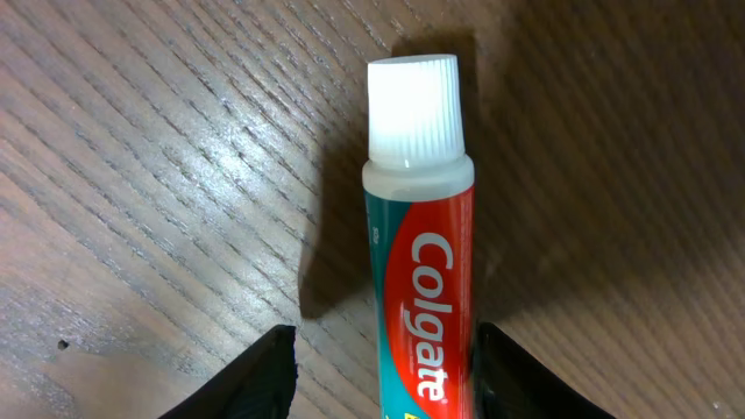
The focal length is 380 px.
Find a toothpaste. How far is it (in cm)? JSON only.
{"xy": [417, 172], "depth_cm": 7.1}
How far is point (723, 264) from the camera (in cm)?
9.6
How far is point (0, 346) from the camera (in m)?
0.110
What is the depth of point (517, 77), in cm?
7.9
